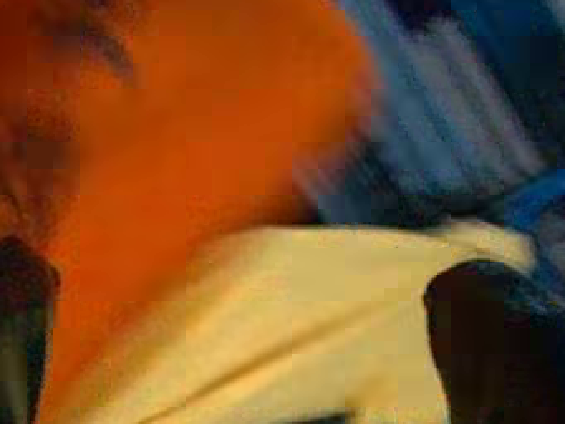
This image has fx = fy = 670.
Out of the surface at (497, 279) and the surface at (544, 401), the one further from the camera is the surface at (497, 279).
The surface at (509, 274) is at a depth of 0.098 metres.
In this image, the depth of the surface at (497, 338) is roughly 0.087 metres.
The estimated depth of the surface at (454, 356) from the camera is 0.100 metres.
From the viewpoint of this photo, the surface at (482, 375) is 0.090 metres away.
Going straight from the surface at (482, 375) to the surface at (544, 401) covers 0.015 metres.
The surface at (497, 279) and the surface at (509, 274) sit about 0.002 metres from each other.
